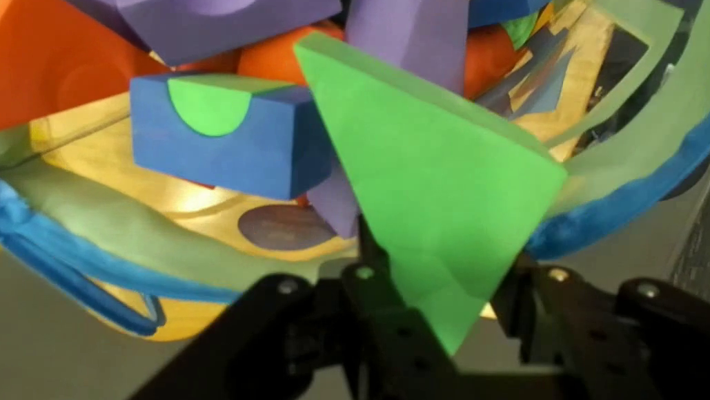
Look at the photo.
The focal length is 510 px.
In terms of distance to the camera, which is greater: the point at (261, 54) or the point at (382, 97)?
That would be the point at (261, 54).
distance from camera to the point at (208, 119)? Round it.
Somewhere near 19 centimeters.
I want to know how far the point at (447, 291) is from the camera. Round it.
About 14 centimeters.
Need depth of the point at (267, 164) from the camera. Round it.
About 19 centimeters.
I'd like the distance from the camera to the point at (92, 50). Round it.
21 centimeters from the camera.
